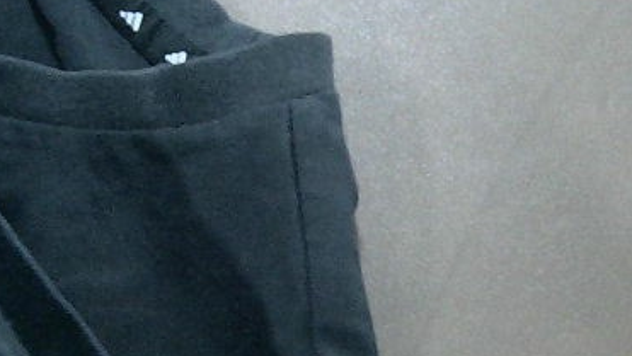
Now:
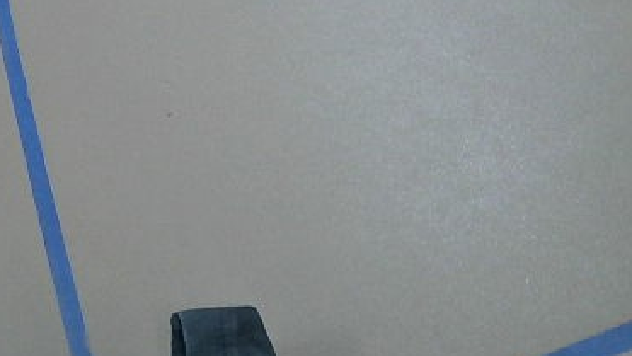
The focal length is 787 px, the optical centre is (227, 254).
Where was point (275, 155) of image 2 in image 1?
out of view
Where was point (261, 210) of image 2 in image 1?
out of view
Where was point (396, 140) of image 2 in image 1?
out of view
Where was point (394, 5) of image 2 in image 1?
out of view
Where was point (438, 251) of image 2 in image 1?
out of view
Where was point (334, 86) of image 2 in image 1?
out of view
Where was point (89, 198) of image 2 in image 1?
out of view
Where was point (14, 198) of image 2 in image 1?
out of view
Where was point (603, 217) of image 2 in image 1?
out of view
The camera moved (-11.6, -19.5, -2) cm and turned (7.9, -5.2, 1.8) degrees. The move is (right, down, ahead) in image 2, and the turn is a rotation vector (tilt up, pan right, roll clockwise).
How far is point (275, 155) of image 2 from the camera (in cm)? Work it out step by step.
In image 1: out of view, so can't triangulate
Depth by eye: about 36.8 cm
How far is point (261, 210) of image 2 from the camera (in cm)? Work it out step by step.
In image 1: out of view, so can't triangulate
Depth by eye: about 35.6 cm
